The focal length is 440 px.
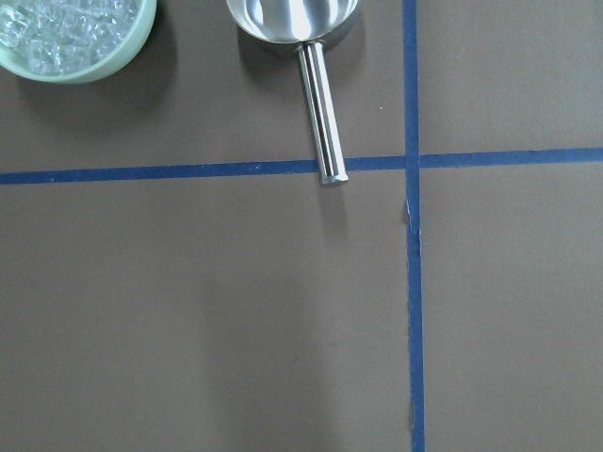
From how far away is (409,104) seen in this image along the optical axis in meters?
0.326

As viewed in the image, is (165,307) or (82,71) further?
(165,307)

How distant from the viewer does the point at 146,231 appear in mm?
349

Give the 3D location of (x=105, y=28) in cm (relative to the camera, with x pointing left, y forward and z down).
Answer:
(14.0, 30.7, -13.9)

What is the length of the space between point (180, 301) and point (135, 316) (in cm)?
4.0

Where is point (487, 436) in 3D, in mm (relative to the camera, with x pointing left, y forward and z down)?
(-139, 328, 160)

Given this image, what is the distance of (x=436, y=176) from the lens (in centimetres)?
32.6

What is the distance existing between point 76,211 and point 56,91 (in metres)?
0.099

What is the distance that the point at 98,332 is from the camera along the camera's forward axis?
355 millimetres

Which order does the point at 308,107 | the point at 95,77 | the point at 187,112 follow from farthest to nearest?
the point at 187,112 > the point at 95,77 > the point at 308,107

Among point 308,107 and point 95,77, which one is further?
point 95,77

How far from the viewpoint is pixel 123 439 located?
1.166ft

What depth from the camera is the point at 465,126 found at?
1.060ft

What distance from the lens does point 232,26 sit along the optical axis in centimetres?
33.7

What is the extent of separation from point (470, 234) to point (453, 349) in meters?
0.088

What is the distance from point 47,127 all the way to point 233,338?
0.228 meters

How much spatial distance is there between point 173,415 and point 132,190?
184mm

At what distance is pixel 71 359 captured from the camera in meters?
0.358

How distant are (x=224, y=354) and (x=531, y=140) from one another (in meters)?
0.284

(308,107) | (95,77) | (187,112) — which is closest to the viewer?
(308,107)

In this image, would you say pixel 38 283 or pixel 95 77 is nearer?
pixel 95 77

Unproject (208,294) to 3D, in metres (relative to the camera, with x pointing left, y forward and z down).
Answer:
(0.075, 0.345, 0.055)

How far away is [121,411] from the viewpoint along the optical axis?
1.164ft
